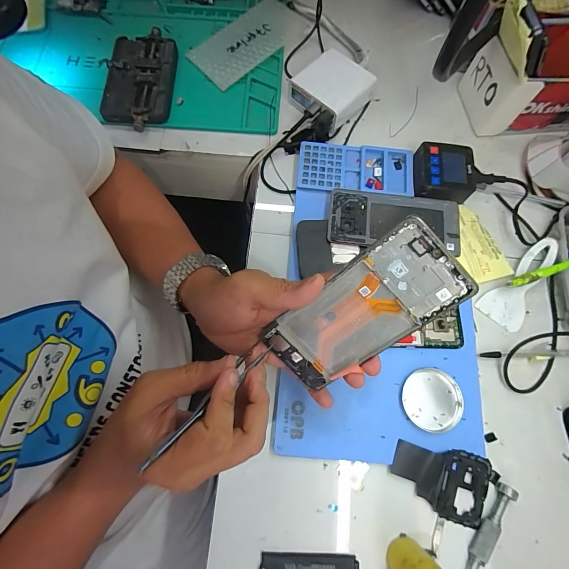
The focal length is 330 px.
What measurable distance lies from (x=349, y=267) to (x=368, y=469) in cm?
22.9

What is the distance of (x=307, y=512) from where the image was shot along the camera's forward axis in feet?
1.083

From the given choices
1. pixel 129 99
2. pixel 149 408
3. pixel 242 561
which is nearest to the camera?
pixel 149 408

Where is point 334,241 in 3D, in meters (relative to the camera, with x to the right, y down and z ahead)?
(0.060, -0.052, 0.394)

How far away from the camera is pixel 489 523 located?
32.2 cm

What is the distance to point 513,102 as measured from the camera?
425mm

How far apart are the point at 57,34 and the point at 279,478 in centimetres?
70.3

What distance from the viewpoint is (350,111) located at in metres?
0.468

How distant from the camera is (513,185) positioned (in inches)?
16.98

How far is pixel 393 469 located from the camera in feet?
1.104

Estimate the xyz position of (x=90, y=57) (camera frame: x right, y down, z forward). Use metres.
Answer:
(-0.293, -0.345, 0.500)

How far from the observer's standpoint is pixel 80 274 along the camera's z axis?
276 millimetres

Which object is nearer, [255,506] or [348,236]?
[255,506]

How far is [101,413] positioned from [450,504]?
1.181 ft

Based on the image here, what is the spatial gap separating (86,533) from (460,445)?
35.2cm

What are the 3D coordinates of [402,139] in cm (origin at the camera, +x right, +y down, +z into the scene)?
(16.9, -20.9, 47.5)

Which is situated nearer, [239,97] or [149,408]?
[149,408]

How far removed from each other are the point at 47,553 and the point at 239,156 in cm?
44.9

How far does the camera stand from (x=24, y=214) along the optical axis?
23.5 centimetres

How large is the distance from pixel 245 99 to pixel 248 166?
0.110 meters

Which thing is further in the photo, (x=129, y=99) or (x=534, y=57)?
(x=129, y=99)

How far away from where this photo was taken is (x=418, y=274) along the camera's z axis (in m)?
0.244

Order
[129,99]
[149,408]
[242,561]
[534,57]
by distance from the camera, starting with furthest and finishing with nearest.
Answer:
[129,99]
[534,57]
[242,561]
[149,408]
